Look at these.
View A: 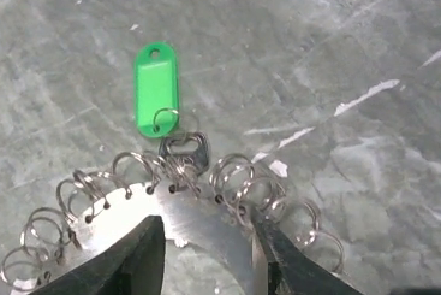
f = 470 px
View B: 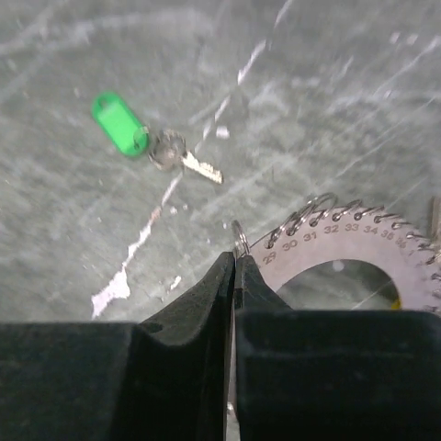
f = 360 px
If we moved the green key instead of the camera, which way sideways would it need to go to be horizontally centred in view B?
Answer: right
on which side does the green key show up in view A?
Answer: left
